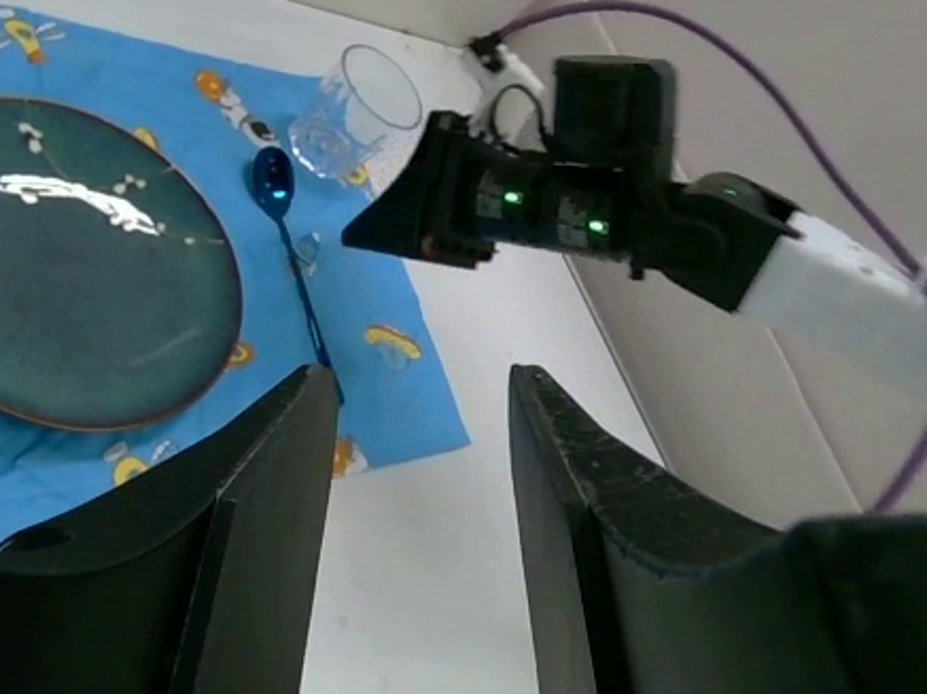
What is the real-world size of the cup at [365, 105] at its longest? Answer in a sentence. Answer: In real life, the cup at [365, 105] is about 115 mm long.
Judging by the image, how wide do you think the cup at [365, 105] is? Tell me briefly. Answer: For the cup at [365, 105], the width is 64 mm.
Could you figure out which of the plate at [41, 253] and the cup at [365, 105] is farther away? Answer in a sentence. Answer: Of the two, the plate at [41, 253] and the cup at [365, 105], the farther is the cup.
What's the distance between the plate at [41, 253] and the cup at [365, 105]? Answer in a sentence. Answer: In the real scene, the plate at [41, 253] and the cup at [365, 105] are separated by 271 mm, point to point.
